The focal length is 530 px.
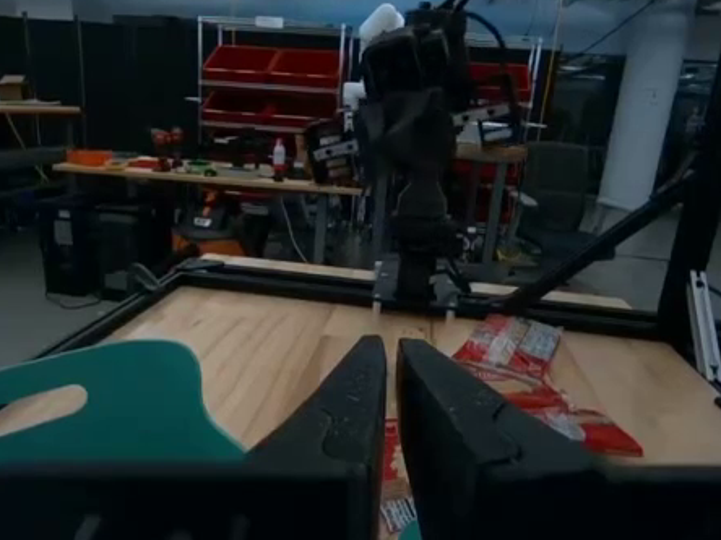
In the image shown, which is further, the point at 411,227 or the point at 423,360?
the point at 411,227

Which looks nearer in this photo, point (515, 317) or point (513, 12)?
point (515, 317)

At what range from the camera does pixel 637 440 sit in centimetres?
54.1

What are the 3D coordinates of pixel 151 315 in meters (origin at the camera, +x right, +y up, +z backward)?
(-0.311, -0.068, -0.773)

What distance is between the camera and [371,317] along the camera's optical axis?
2.701ft

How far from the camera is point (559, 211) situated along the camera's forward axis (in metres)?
3.296

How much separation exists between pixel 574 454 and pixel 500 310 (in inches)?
31.17

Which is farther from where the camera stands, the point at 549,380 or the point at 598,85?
the point at 598,85

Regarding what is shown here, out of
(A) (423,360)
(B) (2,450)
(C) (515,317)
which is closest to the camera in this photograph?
(A) (423,360)

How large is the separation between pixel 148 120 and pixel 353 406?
5.224 m

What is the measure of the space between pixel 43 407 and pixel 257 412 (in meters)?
0.208

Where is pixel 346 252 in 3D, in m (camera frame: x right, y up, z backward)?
(-0.095, 0.119, -3.532)

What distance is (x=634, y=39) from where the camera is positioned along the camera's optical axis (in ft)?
16.016

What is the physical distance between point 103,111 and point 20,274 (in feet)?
5.996

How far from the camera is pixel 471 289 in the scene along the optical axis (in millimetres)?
855

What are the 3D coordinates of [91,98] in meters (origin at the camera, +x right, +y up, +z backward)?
(-2.442, 1.562, -4.695)

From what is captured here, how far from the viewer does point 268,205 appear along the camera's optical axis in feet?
11.641

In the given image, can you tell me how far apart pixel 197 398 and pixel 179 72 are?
4.989m

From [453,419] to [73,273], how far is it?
147.06 inches

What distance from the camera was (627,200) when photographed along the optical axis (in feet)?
16.466

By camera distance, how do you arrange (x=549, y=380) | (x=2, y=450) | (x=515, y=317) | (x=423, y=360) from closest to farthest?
(x=423, y=360) → (x=2, y=450) → (x=549, y=380) → (x=515, y=317)

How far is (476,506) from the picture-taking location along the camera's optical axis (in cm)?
6.3

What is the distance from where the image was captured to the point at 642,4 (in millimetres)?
4833
